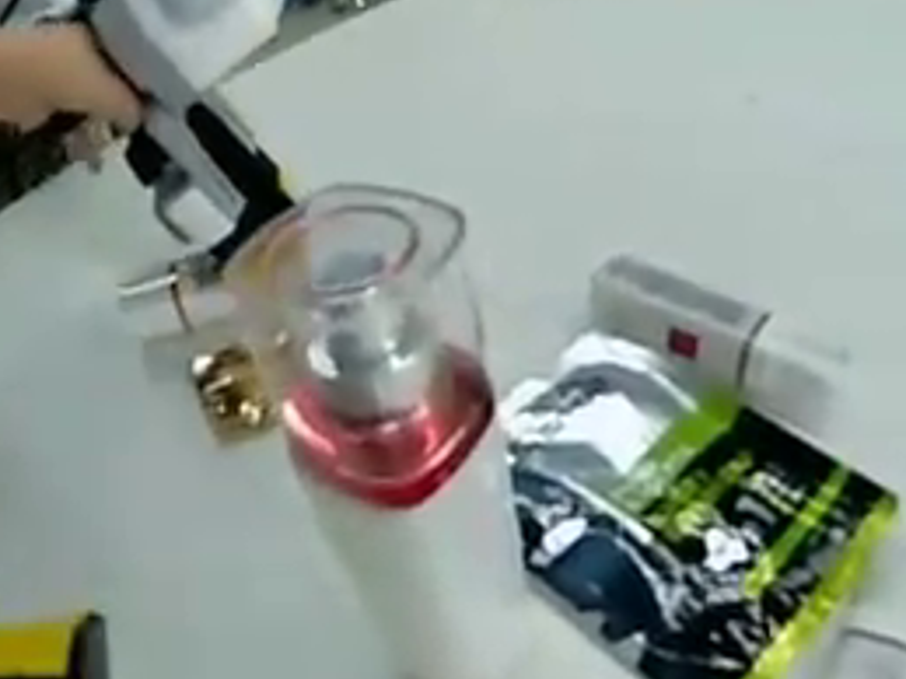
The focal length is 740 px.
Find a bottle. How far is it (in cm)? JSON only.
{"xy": [351, 288], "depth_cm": 12.1}
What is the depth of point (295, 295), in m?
0.122
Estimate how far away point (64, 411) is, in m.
0.322
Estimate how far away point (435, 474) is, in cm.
13.8
